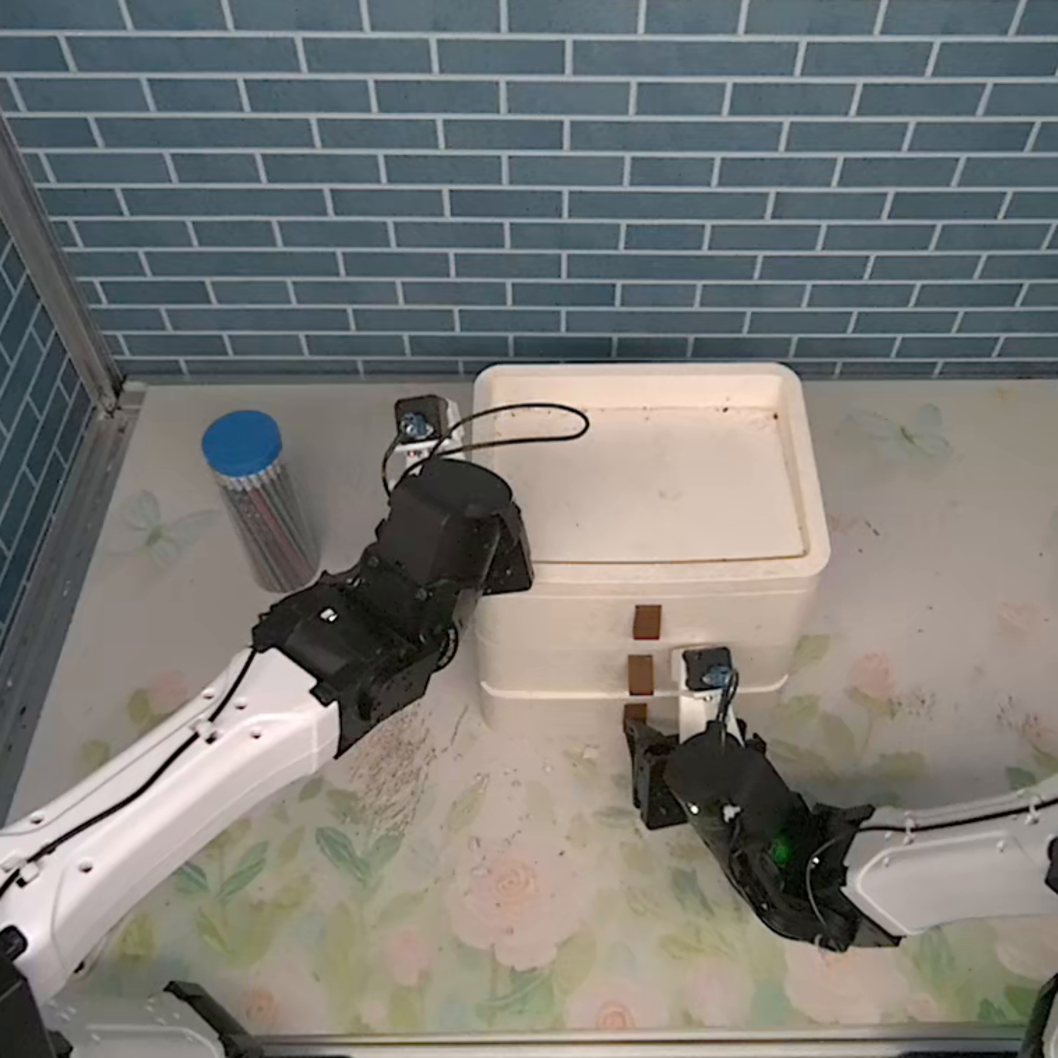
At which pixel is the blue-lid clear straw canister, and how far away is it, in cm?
(244, 445), 90.3 cm
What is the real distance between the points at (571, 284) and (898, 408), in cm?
42.1
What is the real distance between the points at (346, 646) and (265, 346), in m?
0.769
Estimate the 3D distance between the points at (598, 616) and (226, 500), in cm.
37.2
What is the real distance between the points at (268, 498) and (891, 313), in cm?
73.6
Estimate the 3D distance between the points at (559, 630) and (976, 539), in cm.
53.3
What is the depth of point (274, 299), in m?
1.186
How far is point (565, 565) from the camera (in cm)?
76.9
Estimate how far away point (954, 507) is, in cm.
113.4
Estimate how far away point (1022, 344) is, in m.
1.241
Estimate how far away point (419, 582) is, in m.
0.579
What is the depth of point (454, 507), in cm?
57.1
